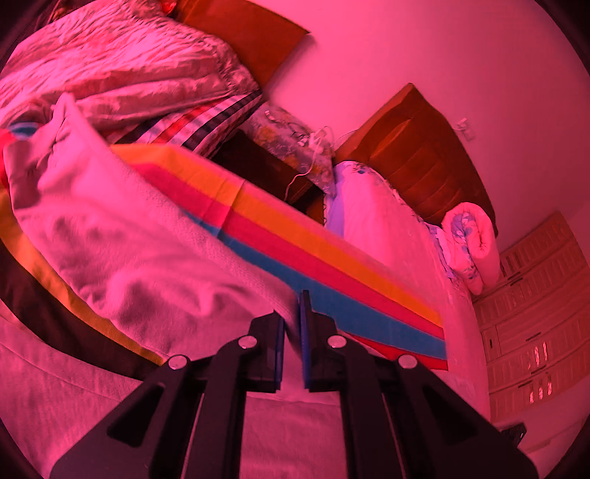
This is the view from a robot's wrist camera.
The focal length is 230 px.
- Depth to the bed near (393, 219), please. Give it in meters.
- Approx. 1.043 m.
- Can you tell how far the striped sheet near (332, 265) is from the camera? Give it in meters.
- Approx. 0.382 m.
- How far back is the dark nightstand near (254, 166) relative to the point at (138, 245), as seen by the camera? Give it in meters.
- Approx. 0.916 m.
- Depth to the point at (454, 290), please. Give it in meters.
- Approx. 1.236 m.
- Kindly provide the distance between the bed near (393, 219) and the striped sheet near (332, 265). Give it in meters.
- Approx. 0.803 m.
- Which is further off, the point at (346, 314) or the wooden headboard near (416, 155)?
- The wooden headboard near (416, 155).
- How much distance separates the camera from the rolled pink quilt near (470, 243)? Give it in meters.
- Approx. 1.185 m.
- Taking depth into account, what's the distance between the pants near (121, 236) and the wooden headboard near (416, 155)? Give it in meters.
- Approx. 1.506 m.
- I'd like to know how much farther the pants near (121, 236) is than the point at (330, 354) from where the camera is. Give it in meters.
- Approx. 0.104 m.
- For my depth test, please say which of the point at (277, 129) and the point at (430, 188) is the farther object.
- The point at (430, 188).
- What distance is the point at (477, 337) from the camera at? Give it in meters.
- Approx. 1.269 m.
